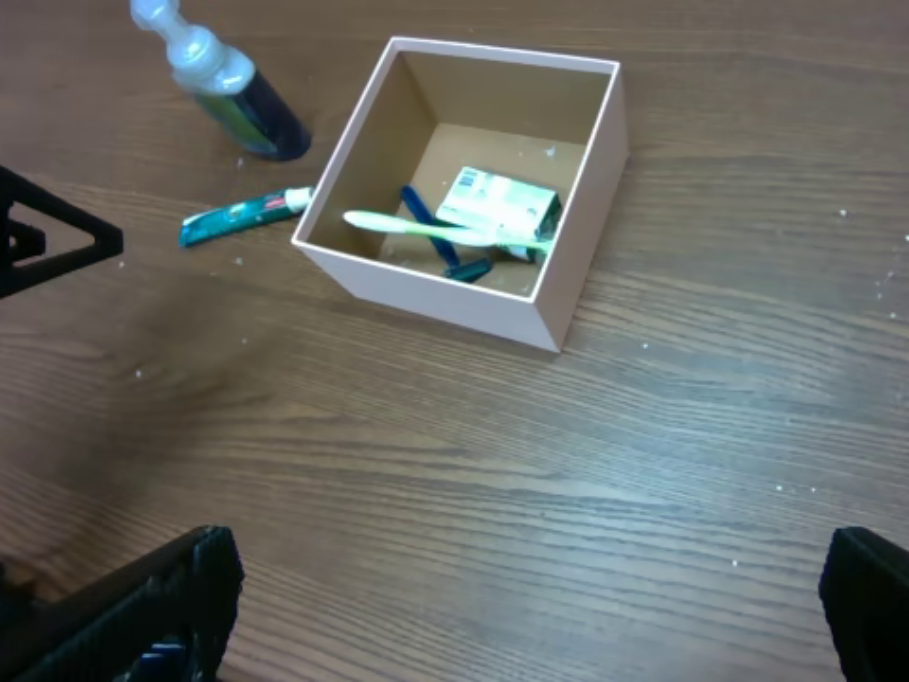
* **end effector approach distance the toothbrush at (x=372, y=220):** 15.5 inches
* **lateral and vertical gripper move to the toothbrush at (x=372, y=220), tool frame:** Left: 4.6 inches, down: 1.7 inches
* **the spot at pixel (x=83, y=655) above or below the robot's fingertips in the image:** Below
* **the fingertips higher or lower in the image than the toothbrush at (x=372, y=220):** Lower
